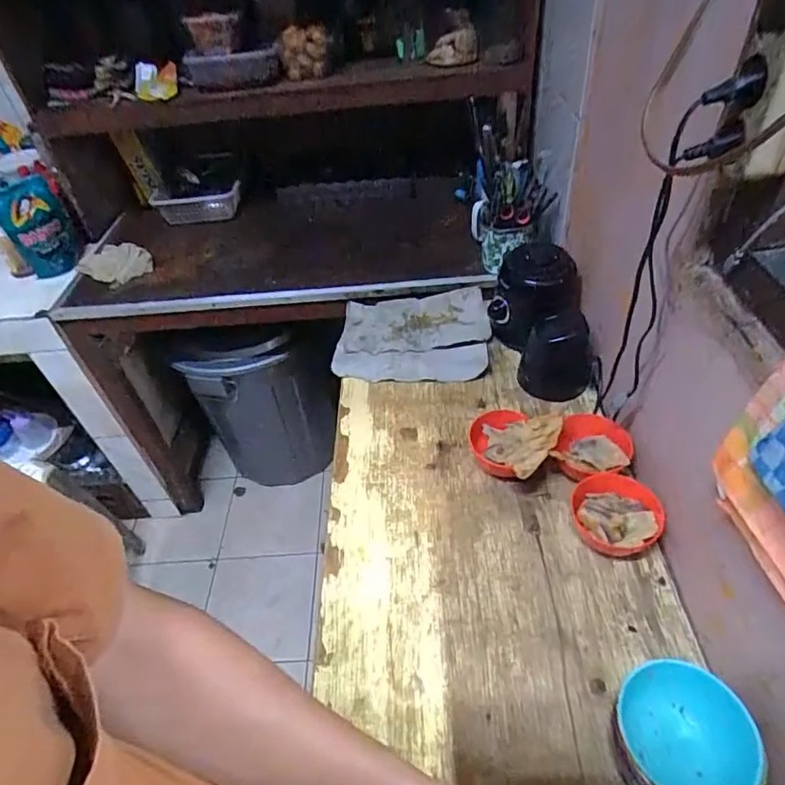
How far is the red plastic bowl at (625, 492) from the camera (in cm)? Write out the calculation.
Edges: (570, 515), (665, 515)
Actual size ≈ 12.6 cm
Apparent size = 665 − 570 = 95 px
Focal length ≈ 530 px
Distance = focal length × actual size ÷ apparent size = 530 × 12.6 ÷ 95 = 70.3 cm
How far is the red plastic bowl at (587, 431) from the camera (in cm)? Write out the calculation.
Edges: (551, 452), (634, 452)
Actual size ≈ 12.1 cm
Apparent size = 634 − 551 = 83 px
Distance = focal length × actual size ÷ apparent size = 530 × 12.1 ÷ 83 = 77.3 cm
